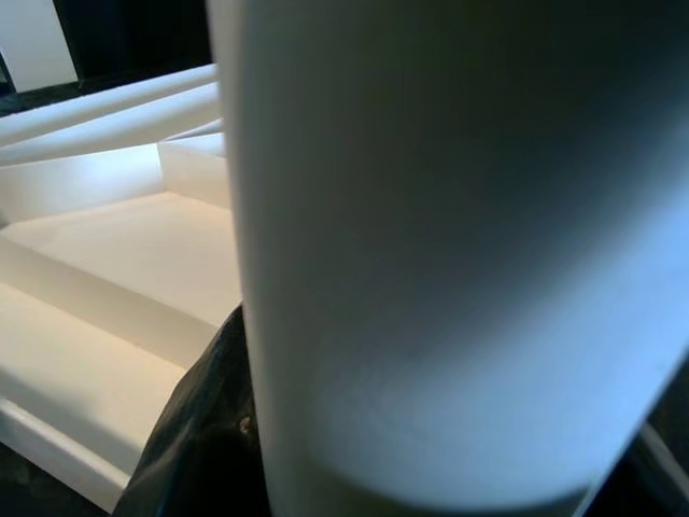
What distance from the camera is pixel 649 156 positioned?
1.69 inches

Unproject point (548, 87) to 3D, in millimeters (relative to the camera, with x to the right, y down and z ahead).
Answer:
(19, -15, 40)

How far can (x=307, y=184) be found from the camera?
4.8cm

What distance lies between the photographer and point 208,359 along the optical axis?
6.7 cm

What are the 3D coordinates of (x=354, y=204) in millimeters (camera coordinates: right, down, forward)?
(1, -5, 47)

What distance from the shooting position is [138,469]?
0.194 feet

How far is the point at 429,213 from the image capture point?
0.04 meters

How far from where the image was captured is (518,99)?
41mm

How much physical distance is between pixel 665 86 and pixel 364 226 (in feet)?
0.10

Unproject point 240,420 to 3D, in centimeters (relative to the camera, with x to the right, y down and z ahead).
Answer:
(-1.4, 2.3, 5.9)

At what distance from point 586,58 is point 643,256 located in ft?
0.07

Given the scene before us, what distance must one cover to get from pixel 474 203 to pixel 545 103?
1.1cm

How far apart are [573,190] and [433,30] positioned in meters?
0.02

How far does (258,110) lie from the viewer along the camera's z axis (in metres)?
0.05

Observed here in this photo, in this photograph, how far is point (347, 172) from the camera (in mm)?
46

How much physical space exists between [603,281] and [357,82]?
0.112ft

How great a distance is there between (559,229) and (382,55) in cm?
2.5

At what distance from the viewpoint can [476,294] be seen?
4.8 cm
